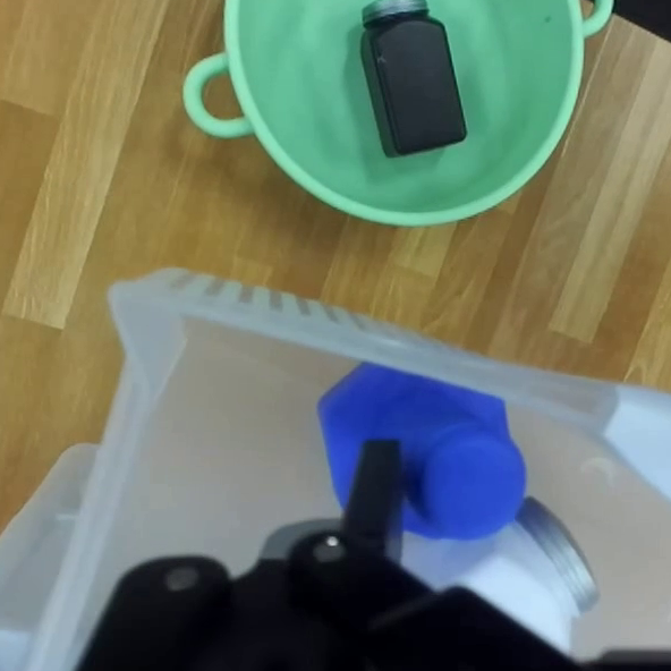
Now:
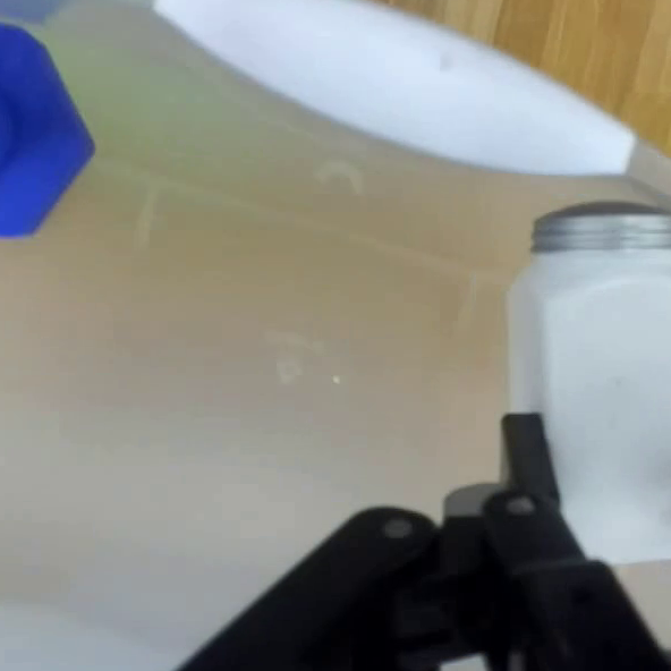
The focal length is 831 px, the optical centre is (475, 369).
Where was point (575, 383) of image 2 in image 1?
out of view
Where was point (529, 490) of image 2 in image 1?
on the gripper
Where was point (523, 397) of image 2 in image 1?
out of view
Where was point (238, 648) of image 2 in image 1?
on the gripper
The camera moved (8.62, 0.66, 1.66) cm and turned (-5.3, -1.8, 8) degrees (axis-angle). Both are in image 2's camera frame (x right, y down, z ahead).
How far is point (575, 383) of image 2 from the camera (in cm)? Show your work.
In image 1: out of view, so can't triangulate
Depth ≈ 15.4 cm
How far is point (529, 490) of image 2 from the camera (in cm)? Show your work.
In image 1: it moves with the camera, so can't triangulate
Depth ≈ 13.4 cm
